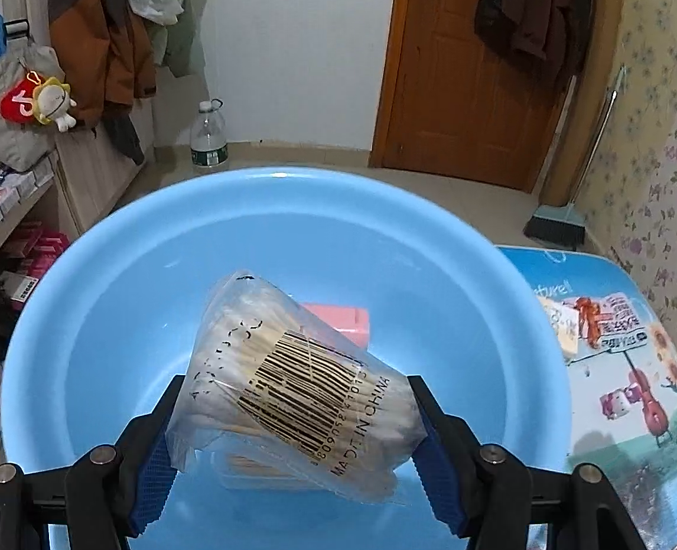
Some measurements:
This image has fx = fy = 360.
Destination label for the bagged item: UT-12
- So how far away from us is the light blue basin at (73, 361) in this picture? A rough figure will do.
- 6 inches from the camera.
- What is the distance between the camera and the surface at (559, 216)? A rough figure will do.
- The camera is 53 inches from the surface at (559, 216).
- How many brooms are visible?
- There is one broom, leaning by the right wall.
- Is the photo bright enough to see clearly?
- Yes, the room is evenly lit and objects are easy to make out.
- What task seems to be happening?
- The gripper seems to be picking up a clear bag of thin sticks from a basin or placing it there.
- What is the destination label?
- The destination label is UT-12.
